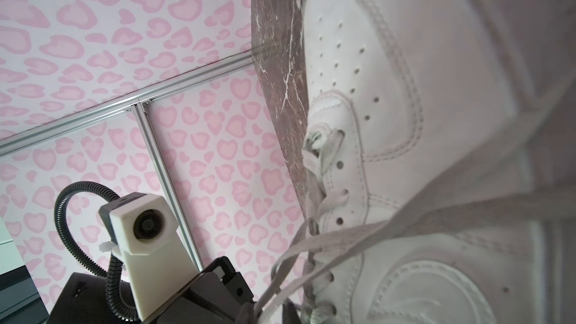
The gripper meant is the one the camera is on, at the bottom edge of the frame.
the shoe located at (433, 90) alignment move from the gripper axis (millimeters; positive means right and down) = [59, -83]
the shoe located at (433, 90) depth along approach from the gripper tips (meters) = 0.019
